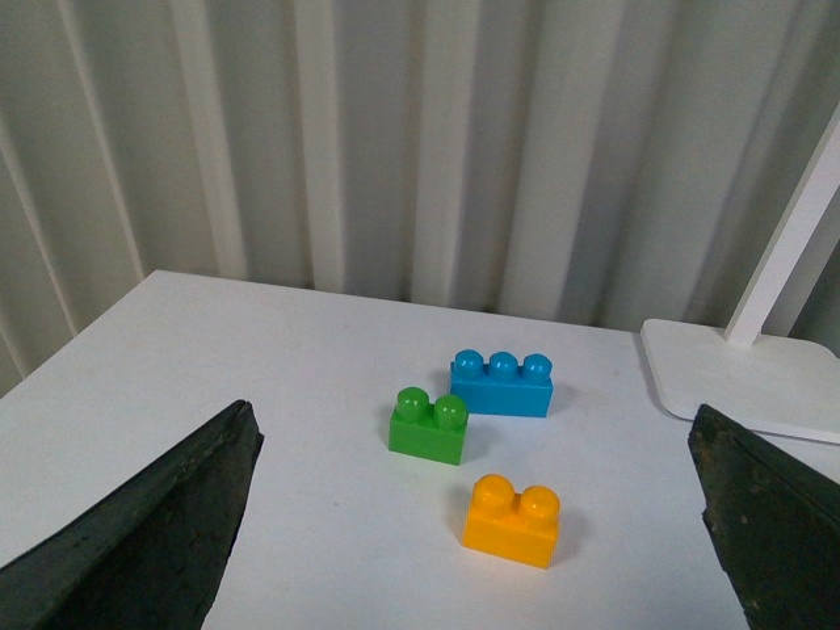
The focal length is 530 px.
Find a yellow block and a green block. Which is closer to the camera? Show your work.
Yellow block: at (512, 521), depth: about 36.1 cm
Green block: at (429, 425), depth: about 43.6 cm
Comparison: 36.1 < 43.6
Closer to the camera: yellow block
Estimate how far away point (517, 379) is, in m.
0.49
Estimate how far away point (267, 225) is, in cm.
71.1
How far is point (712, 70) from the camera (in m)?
0.53
